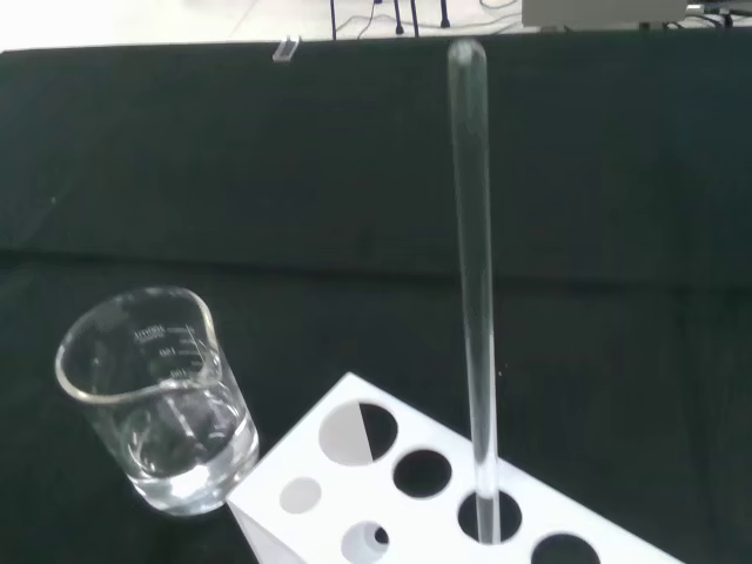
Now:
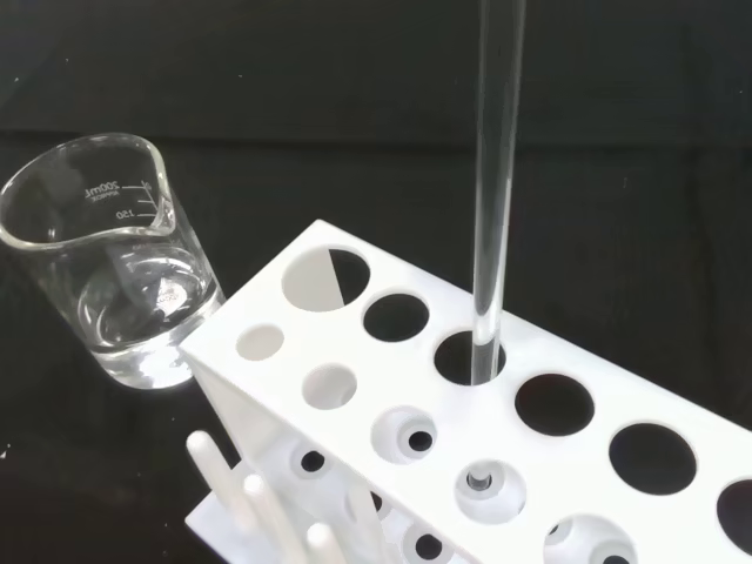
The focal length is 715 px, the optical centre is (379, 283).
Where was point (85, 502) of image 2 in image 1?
out of view
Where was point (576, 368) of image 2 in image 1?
[584, 529]
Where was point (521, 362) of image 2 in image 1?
[535, 521]
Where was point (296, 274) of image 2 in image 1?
[331, 427]
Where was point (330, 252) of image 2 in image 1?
[360, 405]
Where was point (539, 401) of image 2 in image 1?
hidden
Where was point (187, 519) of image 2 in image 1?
out of view
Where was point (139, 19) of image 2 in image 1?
[169, 143]
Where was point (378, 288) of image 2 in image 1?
[406, 444]
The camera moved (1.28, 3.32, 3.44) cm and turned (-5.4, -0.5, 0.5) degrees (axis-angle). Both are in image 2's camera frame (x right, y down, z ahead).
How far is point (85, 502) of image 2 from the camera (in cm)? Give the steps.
In image 1: out of view, so can't triangulate
Depth by eye ≈ 30.0 cm
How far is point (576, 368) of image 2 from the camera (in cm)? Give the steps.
In image 1: (584, 529)
Lens distortion: small
Corrected for the turn = (584, 529) rotated by (5.4, 0.5, -0.5) degrees = (587, 455)
Shift in y = 455 − 368 = 87 px
Pixels from centre = 455 − 283 = 172 px
Depth = (focal length × move down − pixels from centre × move ahead) / shift = (715 × 3.32 − 172 × 3.44) / 87 = (2373.8 − 591.68) / 87 = 1782.12 / 87 = 20.5 cm
